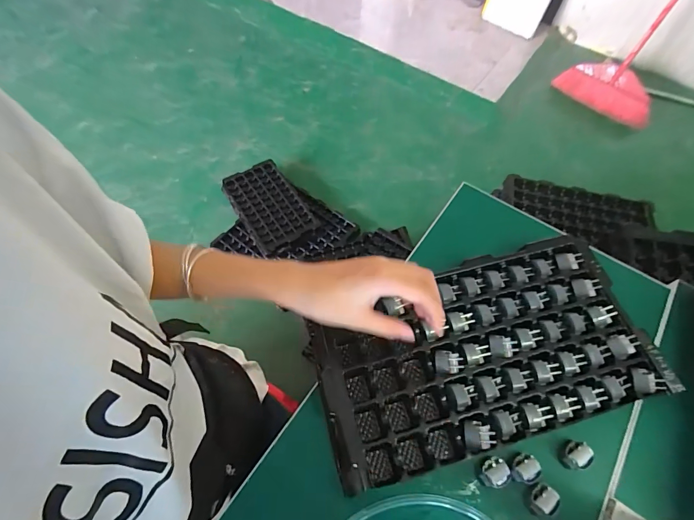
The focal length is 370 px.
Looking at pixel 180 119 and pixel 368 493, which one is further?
pixel 180 119

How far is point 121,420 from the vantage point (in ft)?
0.764

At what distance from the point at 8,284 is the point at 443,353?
363 millimetres

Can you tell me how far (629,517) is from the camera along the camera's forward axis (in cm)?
35.2

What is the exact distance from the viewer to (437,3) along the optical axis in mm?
2192

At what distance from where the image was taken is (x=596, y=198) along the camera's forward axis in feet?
3.113

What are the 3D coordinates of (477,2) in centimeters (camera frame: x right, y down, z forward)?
(76.4, -151.4, 219.8)

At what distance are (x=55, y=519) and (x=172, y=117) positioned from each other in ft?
6.192

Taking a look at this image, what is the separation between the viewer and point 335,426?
383mm

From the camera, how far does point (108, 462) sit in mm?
236

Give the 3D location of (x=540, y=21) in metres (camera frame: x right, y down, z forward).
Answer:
(1.047, -1.291, 2.026)

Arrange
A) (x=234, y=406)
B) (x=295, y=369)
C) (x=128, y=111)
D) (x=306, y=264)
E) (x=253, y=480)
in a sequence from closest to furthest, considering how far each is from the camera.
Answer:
(x=306, y=264), (x=253, y=480), (x=234, y=406), (x=295, y=369), (x=128, y=111)

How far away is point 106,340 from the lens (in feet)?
0.770

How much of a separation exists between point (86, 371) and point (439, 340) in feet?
1.053

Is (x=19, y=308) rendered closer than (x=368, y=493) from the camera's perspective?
Yes

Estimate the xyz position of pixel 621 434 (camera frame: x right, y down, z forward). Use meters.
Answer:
(0.283, 0.179, 0.385)

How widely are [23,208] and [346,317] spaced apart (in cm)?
23.1

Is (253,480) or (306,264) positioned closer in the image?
(306,264)

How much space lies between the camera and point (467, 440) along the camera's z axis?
368mm

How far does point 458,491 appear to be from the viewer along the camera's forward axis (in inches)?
14.43

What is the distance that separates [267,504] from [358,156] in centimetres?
137.5

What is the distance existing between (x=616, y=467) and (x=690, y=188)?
197.7 cm

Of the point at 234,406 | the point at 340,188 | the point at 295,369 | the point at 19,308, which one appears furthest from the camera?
the point at 340,188
